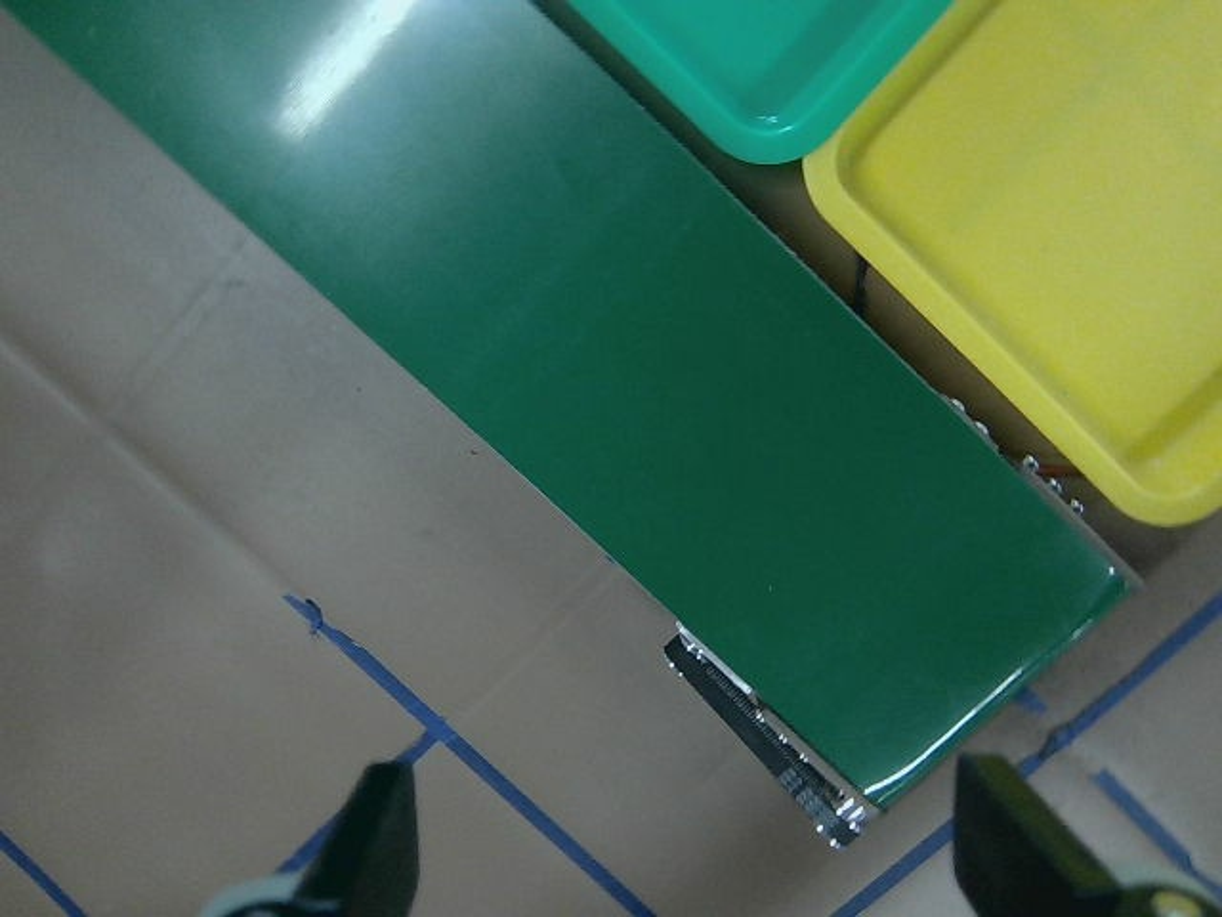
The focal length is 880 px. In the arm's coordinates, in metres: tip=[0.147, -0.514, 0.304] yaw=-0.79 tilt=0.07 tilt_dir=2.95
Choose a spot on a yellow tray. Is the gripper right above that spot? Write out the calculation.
Yellow tray: at (1028, 176)
Going straight down, the gripper lands at: (672, 523)
Error right in the image ≈ 0.170 m
Error up in the image ≈ 0.155 m
Image right, in the arm's axes = (cos(yaw), sin(yaw)) = (cos(-0.79), sin(-0.79)) = (0.704, -0.710)
Image up, in the arm's axes = (-sin(yaw), cos(yaw)) = (0.710, 0.704)
Move = error right · image right + error up · image up = 0.170 · (0.704, -0.710) + 0.155 · (0.710, 0.704) = (0.230, -0.012) m
Goal = tip + move = (0.147, -0.514) + (0.230, -0.012) = (0.377, -0.526) m
Distance to move = √(0.230² + (-0.012)²) = 0.230 m
Lined up (within 0.02 m)? 0.230 ≥ 0.02, so no
